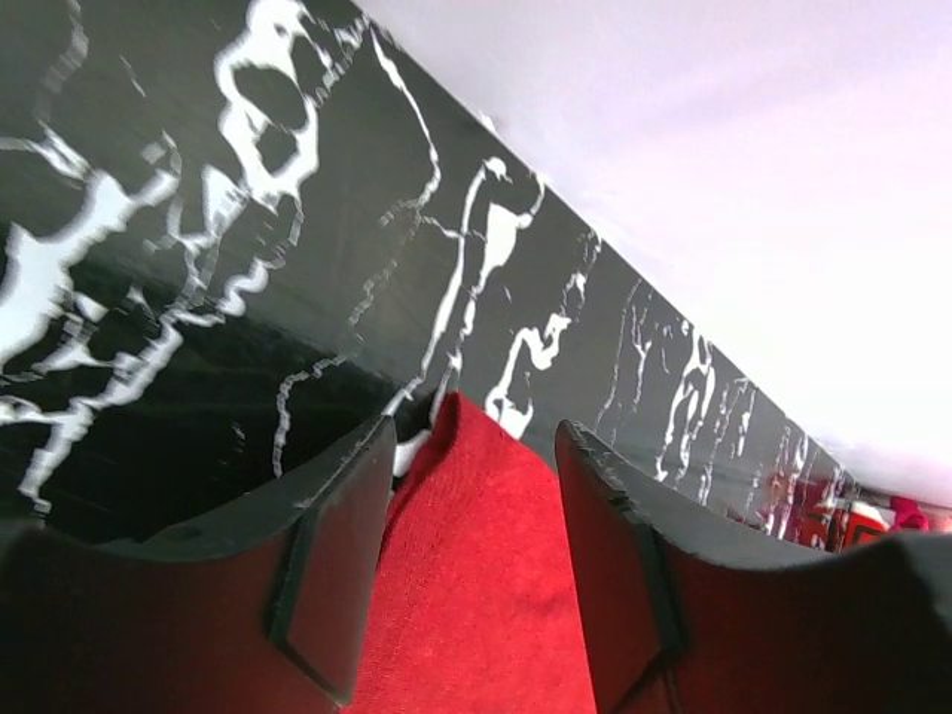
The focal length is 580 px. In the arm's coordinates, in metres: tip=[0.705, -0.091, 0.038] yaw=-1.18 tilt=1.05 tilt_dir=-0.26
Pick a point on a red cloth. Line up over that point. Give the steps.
Red cloth: at (473, 631)
Where the gripper would land: (422, 426)
Error right in the picture ~ 0.023 m
Error up in the picture ~ -0.071 m
Picture right, in the arm's axes = (cos(yaw), sin(yaw)) = (cos(-1.18), sin(-1.18)) = (0.381, -0.925)
Picture up, in the arm's axes = (-sin(yaw), cos(yaw)) = (0.925, 0.381)
Move = error right * picture right + error up * picture up = 0.023 * (0.381, -0.925) + (-0.071) * (0.925, 0.381) = (-0.057, -0.048) m
Goal = tip + move = (0.705, -0.091) + (-0.057, -0.048) = (0.648, -0.139) m
Length of the move = sqrt((-0.057)**2 + (-0.048)**2) = 0.075 m
Lined up before the move (within 0.02 m)? 0.075 >= 0.02, so no
